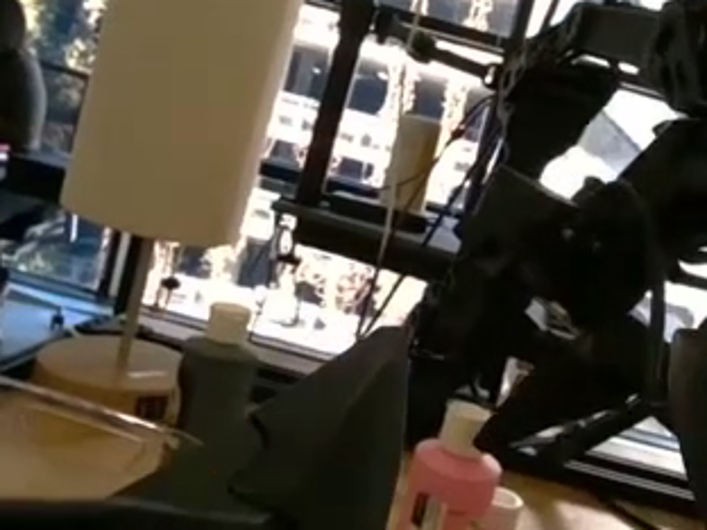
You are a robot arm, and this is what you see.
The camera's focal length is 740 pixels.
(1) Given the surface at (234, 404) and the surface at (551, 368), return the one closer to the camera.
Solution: The surface at (551, 368)
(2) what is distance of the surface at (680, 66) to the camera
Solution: About 14.1 inches
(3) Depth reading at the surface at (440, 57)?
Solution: About 54.7 inches
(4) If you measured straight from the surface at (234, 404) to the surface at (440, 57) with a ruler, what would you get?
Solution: About 40.7 inches
